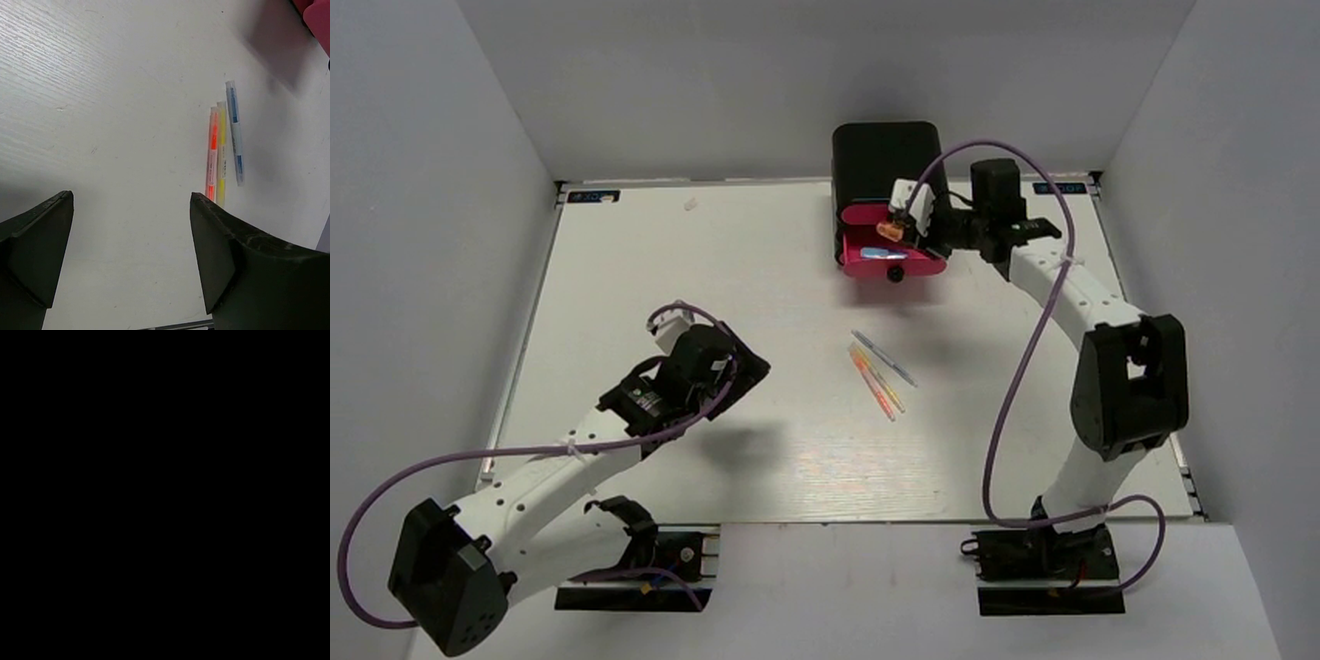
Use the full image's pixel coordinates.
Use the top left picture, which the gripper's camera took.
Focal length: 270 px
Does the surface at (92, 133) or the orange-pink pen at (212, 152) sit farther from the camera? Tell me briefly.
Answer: My answer is the orange-pink pen at (212, 152).
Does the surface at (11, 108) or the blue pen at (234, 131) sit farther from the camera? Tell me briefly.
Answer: My answer is the blue pen at (234, 131).
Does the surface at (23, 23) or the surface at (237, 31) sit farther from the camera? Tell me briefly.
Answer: My answer is the surface at (237, 31).
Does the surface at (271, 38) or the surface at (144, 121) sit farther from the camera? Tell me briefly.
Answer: My answer is the surface at (271, 38).
